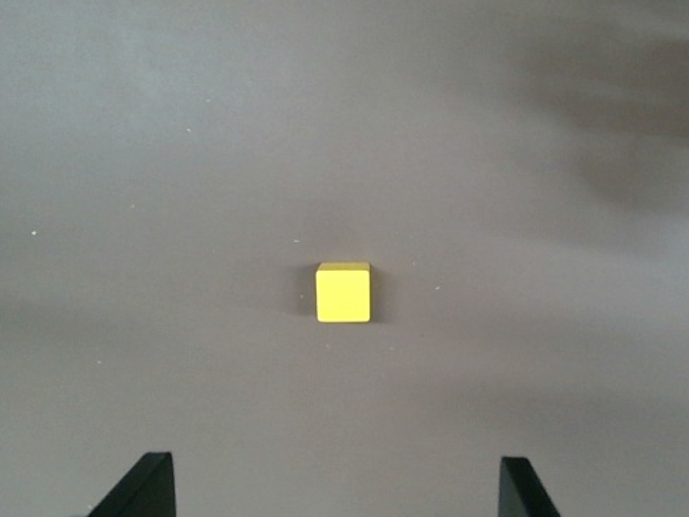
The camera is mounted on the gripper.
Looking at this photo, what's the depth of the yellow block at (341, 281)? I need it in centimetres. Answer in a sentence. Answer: I'd say 51.4 cm.
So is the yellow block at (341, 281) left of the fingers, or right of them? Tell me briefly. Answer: Going by the photo, left.
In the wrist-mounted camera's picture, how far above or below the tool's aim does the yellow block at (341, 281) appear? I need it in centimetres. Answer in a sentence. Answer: You need 0.7 cm up.
